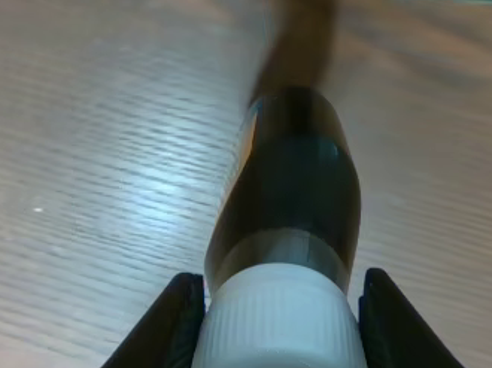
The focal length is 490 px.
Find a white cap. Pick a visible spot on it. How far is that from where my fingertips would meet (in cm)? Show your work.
Where the fingertips would meet: at (261, 297), depth ~ 9.5 cm
White cap: at (281, 341), depth ~ 7.1 cm
Forward = object depth - fingertip depth = 7.1 - 9.5 = -2.4 cm
Right of the fingertips ~ 0.3 cm
Down from the fingertips ~ -0.2 cm
Distance = sqrt(forward**2 + right**2 + down**2) = sqrt((-2.4)**2 + 0.3**2 + (-0.2)**2) = 2.4 cm
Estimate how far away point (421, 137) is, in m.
0.206
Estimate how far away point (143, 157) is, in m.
0.209
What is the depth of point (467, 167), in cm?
21.0
